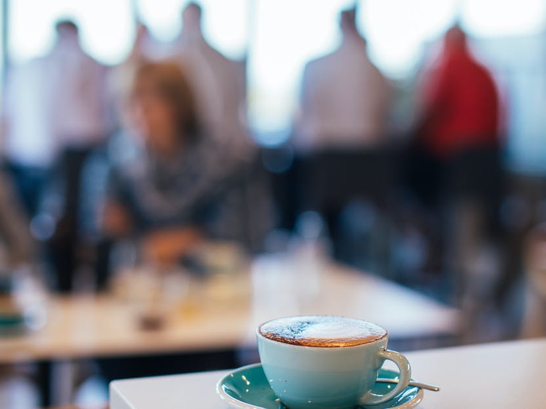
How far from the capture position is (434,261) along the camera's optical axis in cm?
534

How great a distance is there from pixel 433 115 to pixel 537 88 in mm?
1983

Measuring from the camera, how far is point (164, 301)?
6.96ft

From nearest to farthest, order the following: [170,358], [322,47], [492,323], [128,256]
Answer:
[170,358] < [128,256] < [492,323] < [322,47]

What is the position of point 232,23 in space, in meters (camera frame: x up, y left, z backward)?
(1.18, 0.26, -5.24)

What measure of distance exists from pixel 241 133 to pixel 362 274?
2.42 m

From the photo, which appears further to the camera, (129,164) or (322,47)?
(322,47)

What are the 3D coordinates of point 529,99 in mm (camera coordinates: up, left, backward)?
(824, -2006, -6202)

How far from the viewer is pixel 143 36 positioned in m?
4.81

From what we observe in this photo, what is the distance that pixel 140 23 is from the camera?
4.86 metres

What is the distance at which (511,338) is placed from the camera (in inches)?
155

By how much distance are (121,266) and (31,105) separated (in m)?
2.35

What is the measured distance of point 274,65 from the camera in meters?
5.38

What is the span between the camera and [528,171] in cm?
606

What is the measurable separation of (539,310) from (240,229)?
1284 millimetres

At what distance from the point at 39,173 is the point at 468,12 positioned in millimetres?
3392

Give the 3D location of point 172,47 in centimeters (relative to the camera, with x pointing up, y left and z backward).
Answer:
(91, 58, -468)

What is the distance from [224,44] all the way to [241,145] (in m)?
0.80

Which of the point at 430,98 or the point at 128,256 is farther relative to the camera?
the point at 430,98

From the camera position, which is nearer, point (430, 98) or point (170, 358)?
point (170, 358)

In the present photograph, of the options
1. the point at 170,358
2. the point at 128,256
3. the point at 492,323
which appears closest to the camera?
the point at 170,358

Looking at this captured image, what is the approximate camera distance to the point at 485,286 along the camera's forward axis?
16.5 feet

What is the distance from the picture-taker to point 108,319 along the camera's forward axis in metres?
2.03
